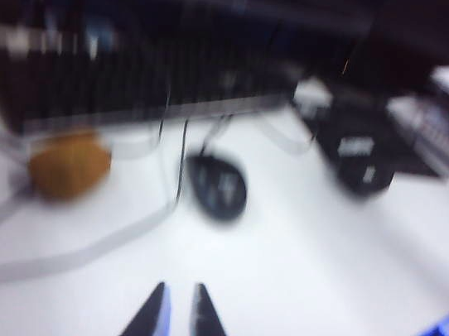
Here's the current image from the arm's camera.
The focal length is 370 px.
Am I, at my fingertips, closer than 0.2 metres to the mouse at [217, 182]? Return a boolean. false
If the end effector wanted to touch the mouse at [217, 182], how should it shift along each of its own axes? right: 0.006 metres; down: 0.144 metres; forward: 0.246 metres
